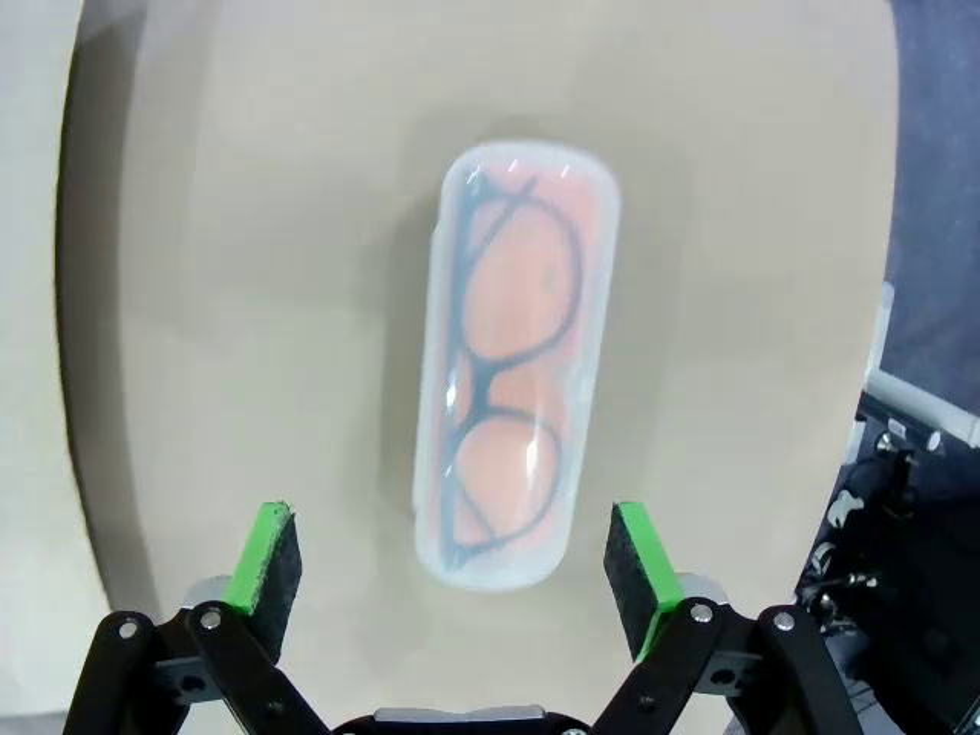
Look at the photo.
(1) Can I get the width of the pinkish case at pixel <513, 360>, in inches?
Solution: Roughly 2.5 in.
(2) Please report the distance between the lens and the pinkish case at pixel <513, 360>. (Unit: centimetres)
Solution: Roughly 19.3 cm.
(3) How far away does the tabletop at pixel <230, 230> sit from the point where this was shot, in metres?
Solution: Roughly 0.191 m.
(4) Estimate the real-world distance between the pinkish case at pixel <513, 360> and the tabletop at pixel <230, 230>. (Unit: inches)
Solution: Roughly 4.7 in.
